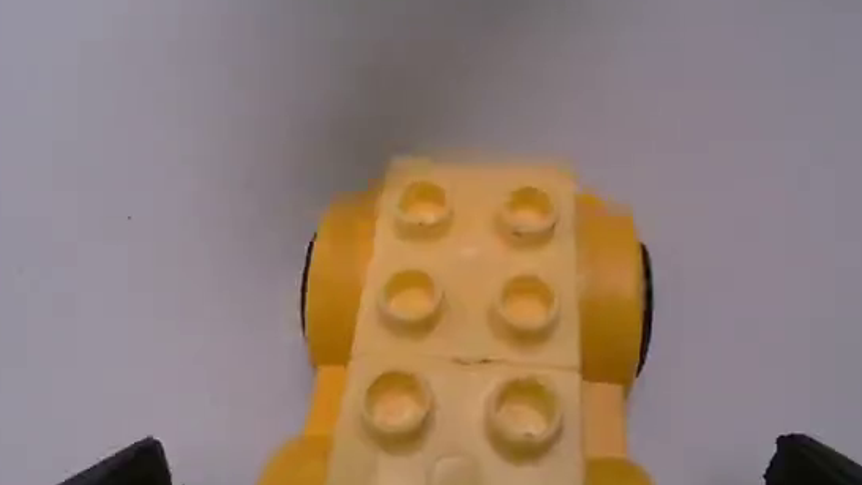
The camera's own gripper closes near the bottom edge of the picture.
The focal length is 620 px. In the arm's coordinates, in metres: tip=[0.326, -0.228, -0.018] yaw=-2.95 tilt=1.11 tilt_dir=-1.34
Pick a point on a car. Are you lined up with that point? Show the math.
Car: pixel (453, 416)
Spot straight below the gripper: (472, 471)
Offset right in the image ≈ -0.001 m
Offset up in the image ≈ 0.001 m
Image right, in the arm's axes = (cos(yaw), sin(yaw)) = (cos(-2.95), sin(-2.95)) = (-0.982, -0.190)
Image up, in the arm's axes = (-sin(yaw), cos(yaw)) = (0.190, -0.982)
Move = offset right × image right + offset up × image up = -0.001 × (-0.982, -0.190) + 0.001 × (0.190, -0.982) = (0.001, -0.001) m
Goal = tip + move = (0.326, -0.228) + (0.001, -0.001) = (0.327, -0.229) m
Length of the move = √(0.001² + (-0.001)²) = 0.001 m
Lined up (within 0.02 m)? 0.001 < 0.02, so yes
